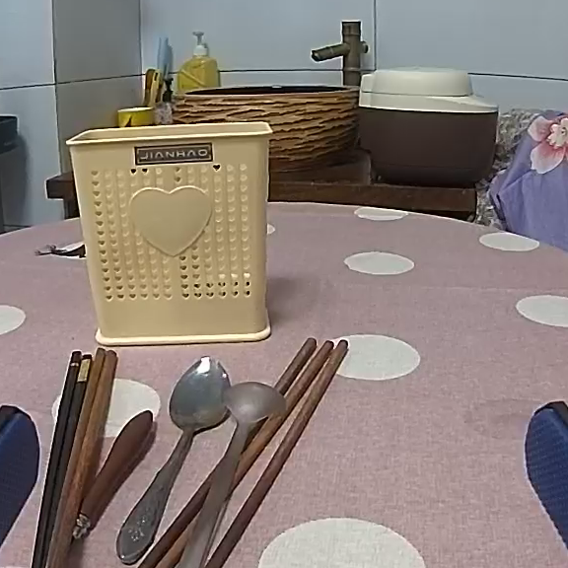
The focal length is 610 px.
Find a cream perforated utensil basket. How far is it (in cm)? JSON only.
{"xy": [172, 202], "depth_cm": 41.3}
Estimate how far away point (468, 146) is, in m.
0.929
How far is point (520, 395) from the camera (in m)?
0.359
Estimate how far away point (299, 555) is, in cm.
24.0
